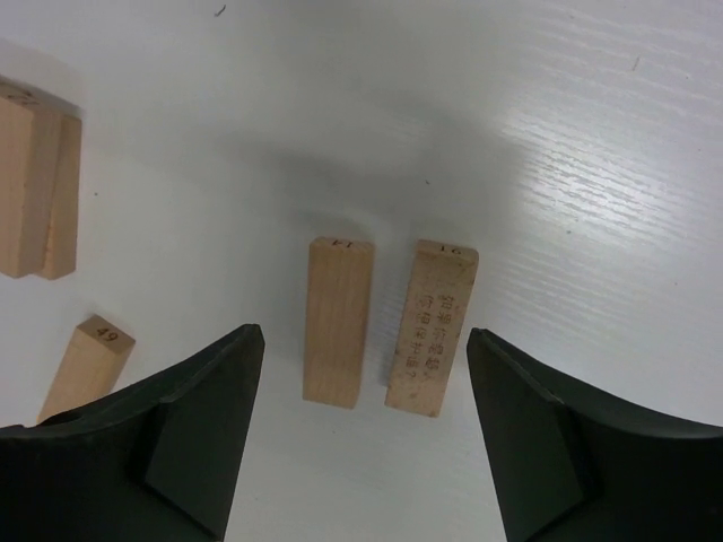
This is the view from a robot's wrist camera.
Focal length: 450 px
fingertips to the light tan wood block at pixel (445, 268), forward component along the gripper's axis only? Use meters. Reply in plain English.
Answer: The approach-axis offset between the TCP and the light tan wood block at pixel (445, 268) is 0.034 meters.
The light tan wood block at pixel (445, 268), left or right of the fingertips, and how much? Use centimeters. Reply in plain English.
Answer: The side-to-side move that centers the gripper on the light tan wood block at pixel (445, 268) is 3.2 centimeters right.
